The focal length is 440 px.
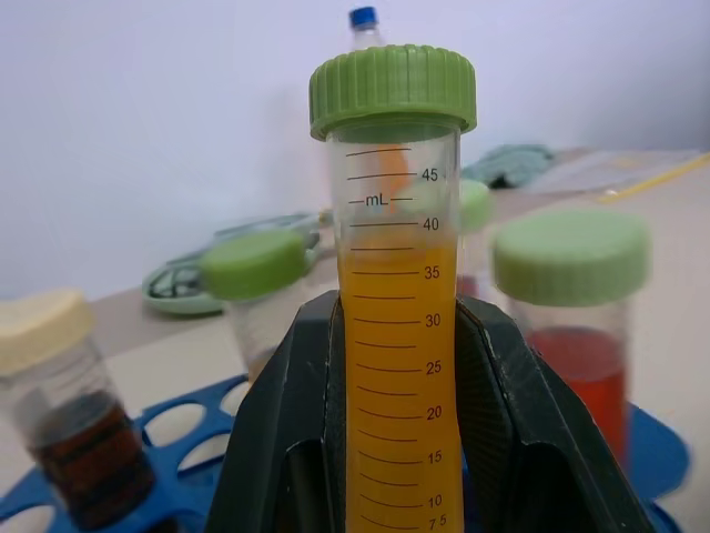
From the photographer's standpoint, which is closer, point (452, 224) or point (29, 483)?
point (452, 224)

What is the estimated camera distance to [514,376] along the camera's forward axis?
6.6 centimetres

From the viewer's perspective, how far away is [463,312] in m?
0.087

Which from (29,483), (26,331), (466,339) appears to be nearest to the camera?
(466,339)

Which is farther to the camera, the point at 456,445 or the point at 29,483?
the point at 29,483

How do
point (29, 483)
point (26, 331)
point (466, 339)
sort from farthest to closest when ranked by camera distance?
1. point (29, 483)
2. point (26, 331)
3. point (466, 339)

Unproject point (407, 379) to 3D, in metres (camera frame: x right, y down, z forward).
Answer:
(0.011, 0.022, 0.088)

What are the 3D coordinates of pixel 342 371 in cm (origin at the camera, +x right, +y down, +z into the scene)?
(-0.2, 1.9, 8.2)

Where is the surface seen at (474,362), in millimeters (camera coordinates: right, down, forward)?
(21, 17, 77)

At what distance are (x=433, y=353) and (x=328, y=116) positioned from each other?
0.050 meters

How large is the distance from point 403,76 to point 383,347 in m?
0.051

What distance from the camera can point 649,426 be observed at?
13.6 cm

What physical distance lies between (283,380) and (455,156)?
5.4cm

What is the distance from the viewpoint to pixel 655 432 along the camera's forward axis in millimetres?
134

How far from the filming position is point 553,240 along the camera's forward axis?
0.320 ft

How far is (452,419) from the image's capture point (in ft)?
0.302

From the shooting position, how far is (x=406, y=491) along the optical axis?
9.3 cm

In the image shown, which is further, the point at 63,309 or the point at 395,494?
the point at 63,309

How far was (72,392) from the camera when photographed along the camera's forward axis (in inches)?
5.17

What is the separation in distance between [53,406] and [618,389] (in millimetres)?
159

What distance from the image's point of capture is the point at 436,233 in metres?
0.086

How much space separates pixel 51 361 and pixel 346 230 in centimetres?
9.8

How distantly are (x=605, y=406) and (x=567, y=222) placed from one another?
49 mm
